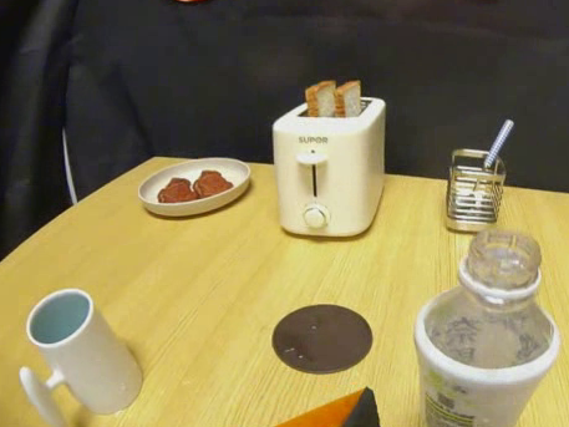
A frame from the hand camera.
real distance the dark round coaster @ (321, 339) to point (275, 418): 10.6 cm
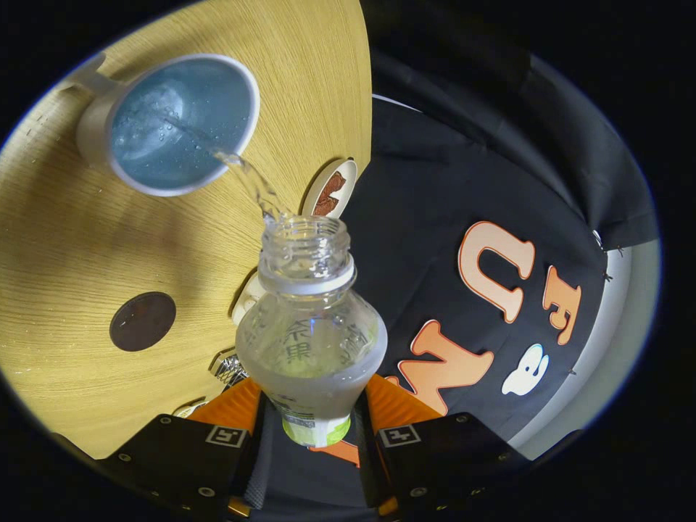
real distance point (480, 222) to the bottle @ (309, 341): 80.2 cm
